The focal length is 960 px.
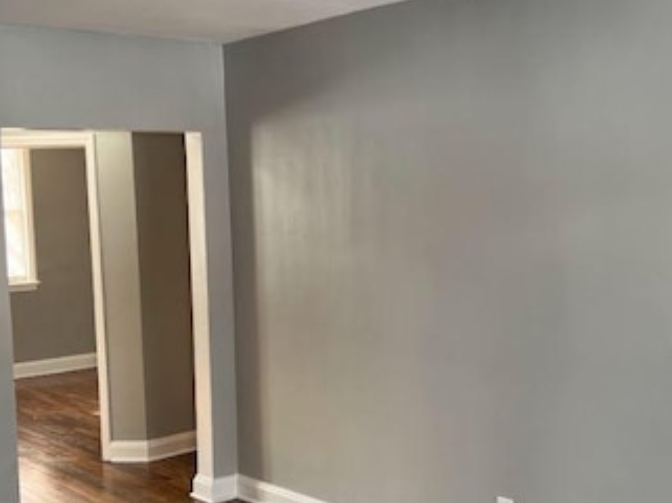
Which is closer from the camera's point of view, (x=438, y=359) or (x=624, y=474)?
(x=624, y=474)

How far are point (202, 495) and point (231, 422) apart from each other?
0.42 meters

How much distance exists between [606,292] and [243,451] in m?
2.45

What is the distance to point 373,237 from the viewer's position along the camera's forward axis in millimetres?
4301

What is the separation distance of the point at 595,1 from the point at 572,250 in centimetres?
88

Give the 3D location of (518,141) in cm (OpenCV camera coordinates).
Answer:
(69, -41, 366)

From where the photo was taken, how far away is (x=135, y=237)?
598cm

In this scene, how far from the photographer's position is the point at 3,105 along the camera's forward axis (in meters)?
4.32

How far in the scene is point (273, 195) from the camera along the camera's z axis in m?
4.83

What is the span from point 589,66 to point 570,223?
0.56 m

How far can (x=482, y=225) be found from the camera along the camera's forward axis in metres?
3.81

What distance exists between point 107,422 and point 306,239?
215 centimetres

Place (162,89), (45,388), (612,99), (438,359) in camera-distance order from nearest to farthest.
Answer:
(612,99)
(438,359)
(162,89)
(45,388)

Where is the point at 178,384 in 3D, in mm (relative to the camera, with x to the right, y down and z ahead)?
(-1005, 854, 6151)

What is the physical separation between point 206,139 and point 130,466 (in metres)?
2.13

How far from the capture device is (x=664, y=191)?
322cm

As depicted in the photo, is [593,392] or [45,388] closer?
[593,392]

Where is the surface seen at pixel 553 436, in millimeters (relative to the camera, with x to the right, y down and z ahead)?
(822, 700, 3606)

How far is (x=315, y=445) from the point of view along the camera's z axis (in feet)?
15.4

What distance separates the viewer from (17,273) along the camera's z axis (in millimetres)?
8975

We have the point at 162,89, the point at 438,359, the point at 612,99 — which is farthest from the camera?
the point at 162,89

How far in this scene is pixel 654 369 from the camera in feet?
10.8

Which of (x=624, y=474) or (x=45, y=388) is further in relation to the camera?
(x=45, y=388)
